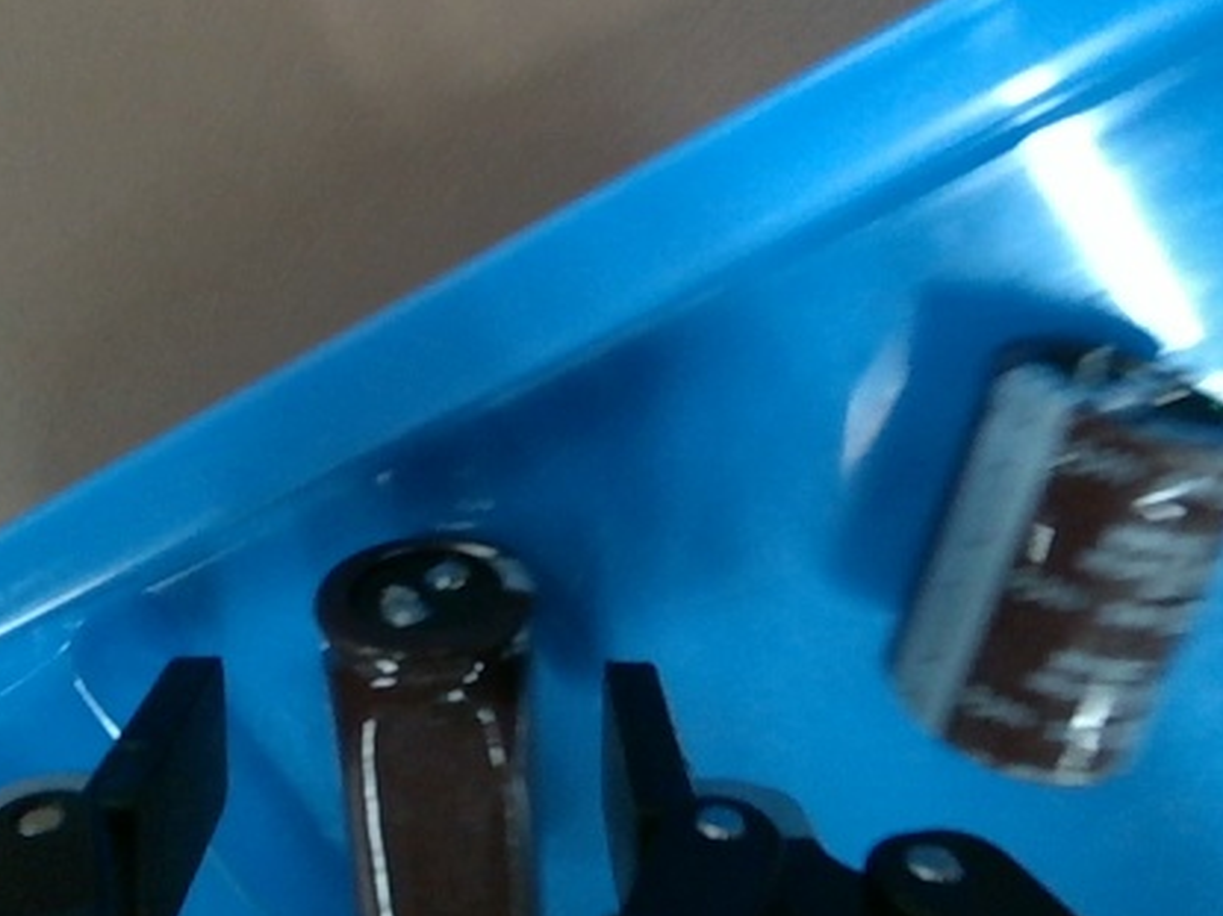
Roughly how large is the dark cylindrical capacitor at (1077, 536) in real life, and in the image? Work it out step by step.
Actual size ≈ 5.0 cm
Edge pixels: (984, 758), (1152, 362)
Size in the image = √((1152 - 984)² + (758 - 362)²) = 430 px
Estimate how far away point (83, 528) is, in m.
0.139
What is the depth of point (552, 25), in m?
0.141
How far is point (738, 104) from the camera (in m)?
0.141
